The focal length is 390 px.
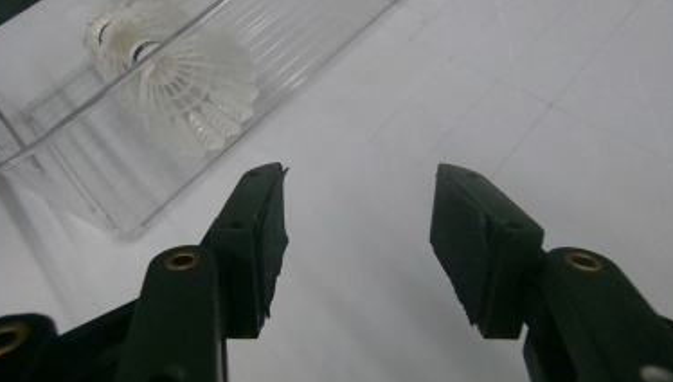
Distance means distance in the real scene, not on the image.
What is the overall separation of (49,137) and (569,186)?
21.5 centimetres

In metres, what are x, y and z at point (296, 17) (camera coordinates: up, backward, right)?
(0.118, -0.263, -0.028)

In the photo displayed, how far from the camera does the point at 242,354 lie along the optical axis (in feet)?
0.550

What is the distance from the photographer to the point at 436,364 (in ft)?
0.506

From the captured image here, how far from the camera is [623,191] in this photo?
174mm

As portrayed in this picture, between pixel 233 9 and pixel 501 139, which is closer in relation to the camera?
pixel 501 139

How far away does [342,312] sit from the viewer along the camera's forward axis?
169mm

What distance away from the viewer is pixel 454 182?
94 millimetres

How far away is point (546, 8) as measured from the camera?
234mm

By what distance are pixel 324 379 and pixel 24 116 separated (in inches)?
10.58

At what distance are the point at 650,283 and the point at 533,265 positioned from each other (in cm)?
12.1

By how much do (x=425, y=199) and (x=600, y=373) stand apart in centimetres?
13.8

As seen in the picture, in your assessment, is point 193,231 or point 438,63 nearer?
point 193,231

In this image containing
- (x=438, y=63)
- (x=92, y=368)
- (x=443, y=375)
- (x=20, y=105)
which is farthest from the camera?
(x=20, y=105)

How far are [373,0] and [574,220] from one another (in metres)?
0.182

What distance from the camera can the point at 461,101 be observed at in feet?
0.692

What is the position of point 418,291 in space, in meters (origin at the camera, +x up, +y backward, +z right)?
(-0.043, -0.168, 0.035)

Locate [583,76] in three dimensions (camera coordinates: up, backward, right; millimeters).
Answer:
(60, -206, 130)

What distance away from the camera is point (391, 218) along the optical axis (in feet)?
0.609

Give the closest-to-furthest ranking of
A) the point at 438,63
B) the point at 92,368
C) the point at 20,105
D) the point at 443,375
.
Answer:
1. the point at 92,368
2. the point at 443,375
3. the point at 438,63
4. the point at 20,105

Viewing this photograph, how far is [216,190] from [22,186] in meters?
0.132

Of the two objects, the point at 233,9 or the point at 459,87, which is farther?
the point at 233,9

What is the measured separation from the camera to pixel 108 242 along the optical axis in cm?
20.6
